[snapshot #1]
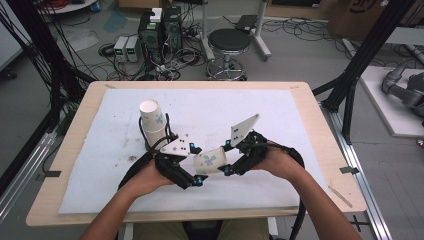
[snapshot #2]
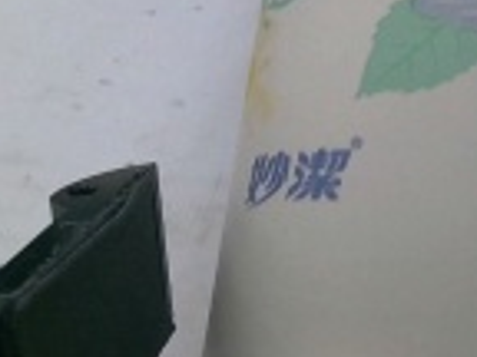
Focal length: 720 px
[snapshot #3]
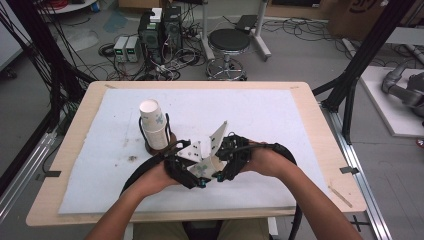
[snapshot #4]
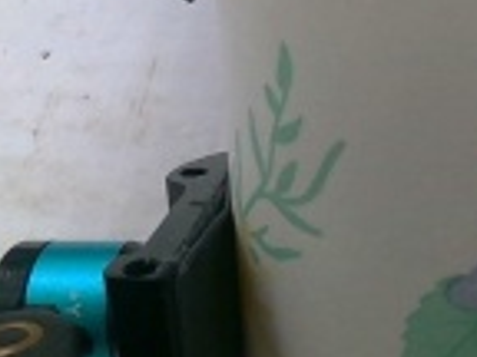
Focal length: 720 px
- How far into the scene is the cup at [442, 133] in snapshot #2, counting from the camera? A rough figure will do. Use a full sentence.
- The camera sees the cup at [442, 133] in snapshot #2 at a depth of 0.09 meters.
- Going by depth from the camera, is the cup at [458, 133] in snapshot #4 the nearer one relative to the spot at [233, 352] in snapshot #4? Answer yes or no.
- yes
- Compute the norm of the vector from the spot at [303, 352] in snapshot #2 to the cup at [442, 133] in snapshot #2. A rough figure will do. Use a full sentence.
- Going straight from the spot at [303, 352] in snapshot #2 to the cup at [442, 133] in snapshot #2 covers 0.03 meters.
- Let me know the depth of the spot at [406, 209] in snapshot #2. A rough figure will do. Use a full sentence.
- From the lens, the spot at [406, 209] in snapshot #2 is about 0.09 meters away.
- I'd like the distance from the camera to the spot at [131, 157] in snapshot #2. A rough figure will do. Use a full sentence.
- The depth of the spot at [131, 157] in snapshot #2 is 0.27 meters.
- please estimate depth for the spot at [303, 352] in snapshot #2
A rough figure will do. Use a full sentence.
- From where the picture was taken, the spot at [303, 352] in snapshot #2 is about 0.09 meters away.
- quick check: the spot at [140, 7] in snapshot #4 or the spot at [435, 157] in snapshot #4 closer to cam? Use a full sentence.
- Of the spot at [140, 7] in snapshot #4 and the spot at [435, 157] in snapshot #4, the one in front from the camera's view is the spot at [435, 157] in snapshot #4.
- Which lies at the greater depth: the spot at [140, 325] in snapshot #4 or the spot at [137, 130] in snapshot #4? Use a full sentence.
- Between the spot at [140, 325] in snapshot #4 and the spot at [137, 130] in snapshot #4, the more distant from the lens is the spot at [137, 130] in snapshot #4.
